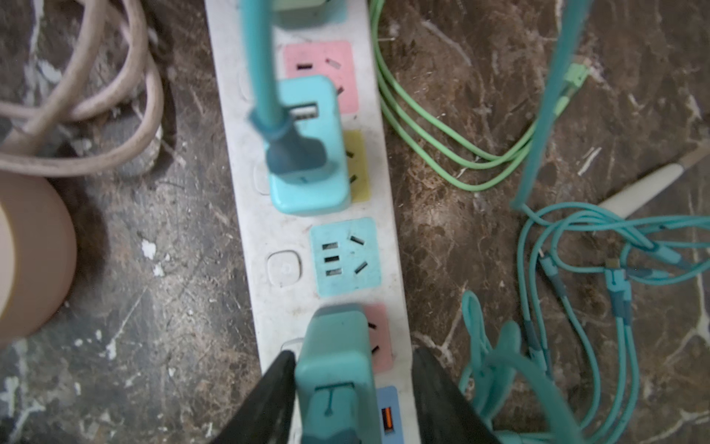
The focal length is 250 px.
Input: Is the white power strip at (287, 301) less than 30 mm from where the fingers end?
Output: No
